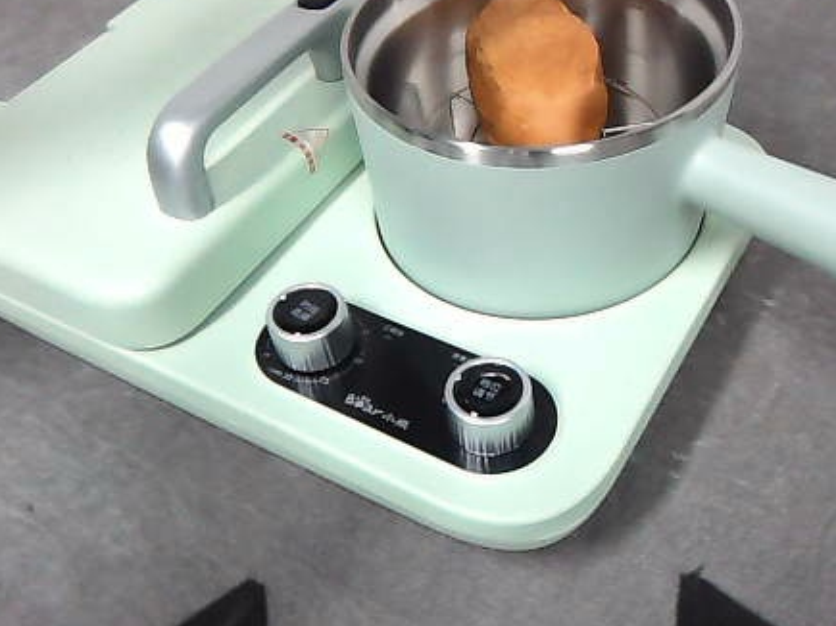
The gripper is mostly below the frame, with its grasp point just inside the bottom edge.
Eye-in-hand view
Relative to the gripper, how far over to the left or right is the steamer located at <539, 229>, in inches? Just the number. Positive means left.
-1.1
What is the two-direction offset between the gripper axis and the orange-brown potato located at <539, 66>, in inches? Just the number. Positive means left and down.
[-1.1, -2.8]
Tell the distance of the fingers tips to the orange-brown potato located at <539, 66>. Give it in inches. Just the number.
10.6
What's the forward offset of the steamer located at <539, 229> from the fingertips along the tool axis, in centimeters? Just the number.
22.5
